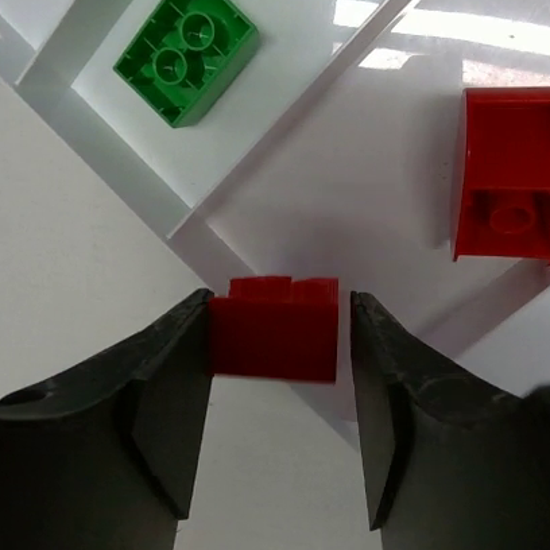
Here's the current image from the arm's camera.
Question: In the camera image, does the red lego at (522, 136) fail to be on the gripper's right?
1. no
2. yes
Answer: 1

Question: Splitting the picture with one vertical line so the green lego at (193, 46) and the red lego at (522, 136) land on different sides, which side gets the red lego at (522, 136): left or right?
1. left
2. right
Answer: 2

